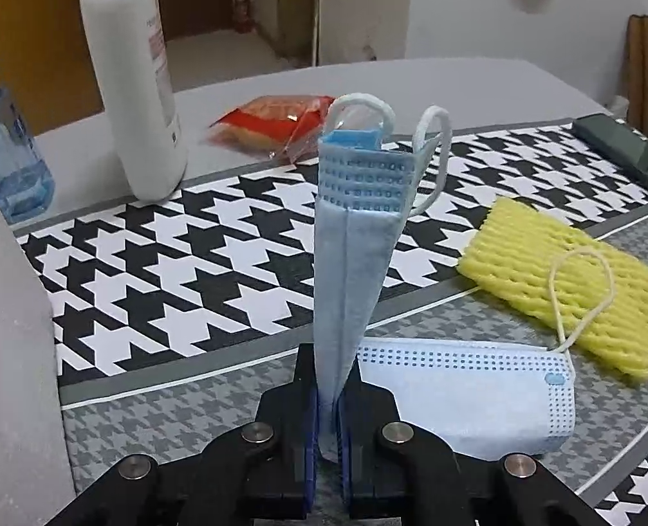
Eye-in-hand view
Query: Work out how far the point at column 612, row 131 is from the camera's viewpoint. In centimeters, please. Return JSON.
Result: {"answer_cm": 28.3}
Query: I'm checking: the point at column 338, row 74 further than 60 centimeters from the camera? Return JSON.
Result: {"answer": false}
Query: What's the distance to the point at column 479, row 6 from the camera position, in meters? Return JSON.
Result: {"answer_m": 1.074}
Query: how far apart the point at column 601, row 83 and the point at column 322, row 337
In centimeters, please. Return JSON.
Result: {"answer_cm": 221.8}
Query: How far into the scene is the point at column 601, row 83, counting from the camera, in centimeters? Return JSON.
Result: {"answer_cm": 151.0}
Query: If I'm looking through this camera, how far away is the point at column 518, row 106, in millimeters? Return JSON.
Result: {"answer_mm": 323}
